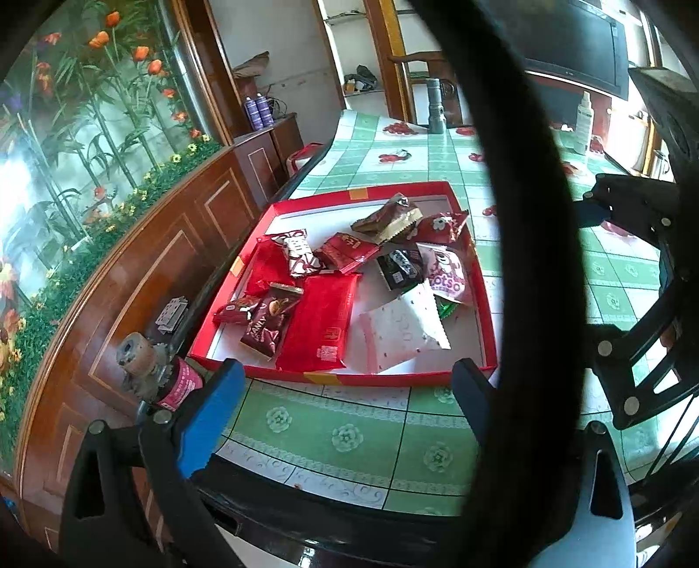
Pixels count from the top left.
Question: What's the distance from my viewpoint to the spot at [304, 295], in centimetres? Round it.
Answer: 25

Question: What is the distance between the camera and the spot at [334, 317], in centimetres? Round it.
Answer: 22

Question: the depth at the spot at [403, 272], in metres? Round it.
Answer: 0.23

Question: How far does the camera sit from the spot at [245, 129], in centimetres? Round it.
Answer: 131

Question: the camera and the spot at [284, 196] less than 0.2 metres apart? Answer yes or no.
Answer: No.

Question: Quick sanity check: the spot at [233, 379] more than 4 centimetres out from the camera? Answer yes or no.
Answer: Yes.

